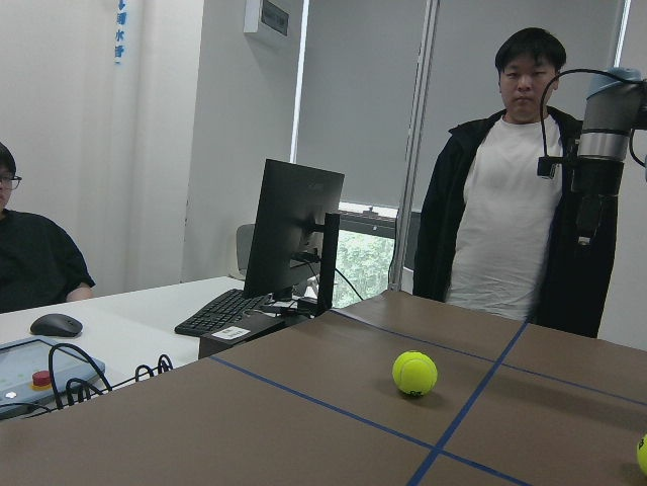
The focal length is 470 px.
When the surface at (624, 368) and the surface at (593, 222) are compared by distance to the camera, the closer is the surface at (593, 222).
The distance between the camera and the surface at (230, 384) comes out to 699 mm.
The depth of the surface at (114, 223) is 2518 mm.
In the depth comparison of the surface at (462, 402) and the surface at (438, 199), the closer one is the surface at (462, 402).
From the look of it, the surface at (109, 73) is 2451 mm from the camera.
